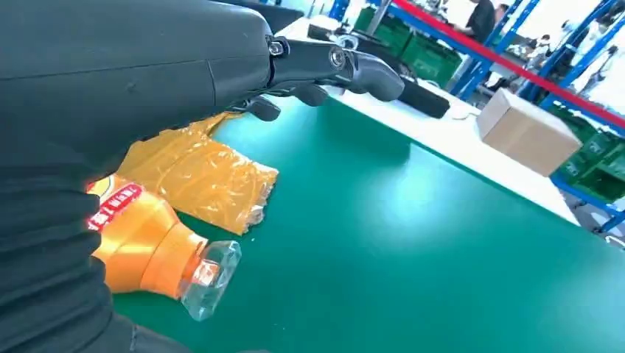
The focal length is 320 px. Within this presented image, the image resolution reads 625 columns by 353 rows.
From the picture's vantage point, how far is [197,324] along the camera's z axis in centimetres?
26.2

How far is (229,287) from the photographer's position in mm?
297

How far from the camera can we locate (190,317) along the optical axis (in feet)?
0.86

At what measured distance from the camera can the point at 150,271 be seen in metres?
0.24

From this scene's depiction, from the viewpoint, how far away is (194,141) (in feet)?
1.31
